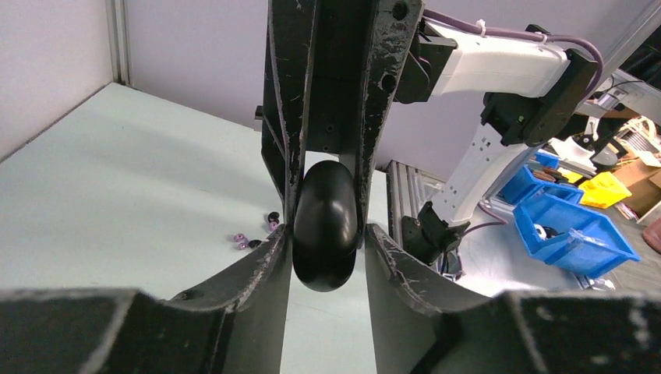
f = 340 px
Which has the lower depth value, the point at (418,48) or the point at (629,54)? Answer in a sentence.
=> The nearer to the camera, of the point at (418,48) and the point at (629,54), is the point at (418,48).
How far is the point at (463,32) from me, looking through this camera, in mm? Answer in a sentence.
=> By my estimate, the point at (463,32) is 326 mm from the camera.
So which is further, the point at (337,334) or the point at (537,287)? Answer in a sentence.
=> Depth comparison of the point at (337,334) and the point at (537,287): the farther is the point at (537,287).
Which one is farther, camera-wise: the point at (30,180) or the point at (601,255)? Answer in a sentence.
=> Of the point at (30,180) and the point at (601,255), the one sitting further away is the point at (601,255).
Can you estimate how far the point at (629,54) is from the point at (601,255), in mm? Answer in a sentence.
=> As the crow flies, the point at (601,255) to the point at (629,54) is 453 mm.
